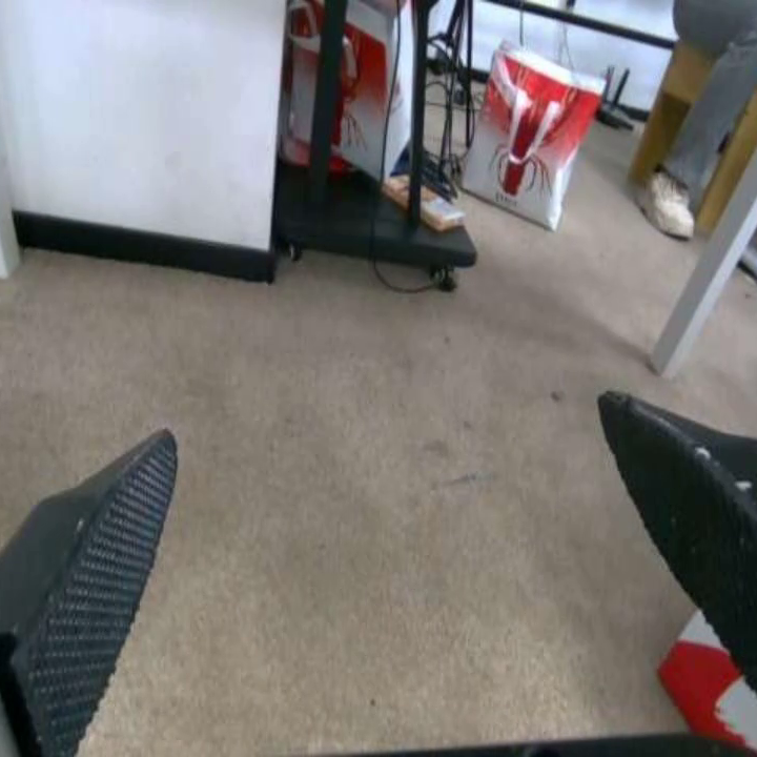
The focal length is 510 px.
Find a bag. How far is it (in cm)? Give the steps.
Position in the image: (539, 106)
Endpoints: (479, 118), (576, 152)
Span in pixels = sqrt((576 - 479)^2 + (152 - 118)^2) = 103 px
Real span: about 26.9 cm
Distance = focal length * real span / span in pixels = 510 * 26.9 / 103 = 133.2 cm
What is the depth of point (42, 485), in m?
0.58
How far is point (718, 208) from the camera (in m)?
1.74
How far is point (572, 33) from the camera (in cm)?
262.7
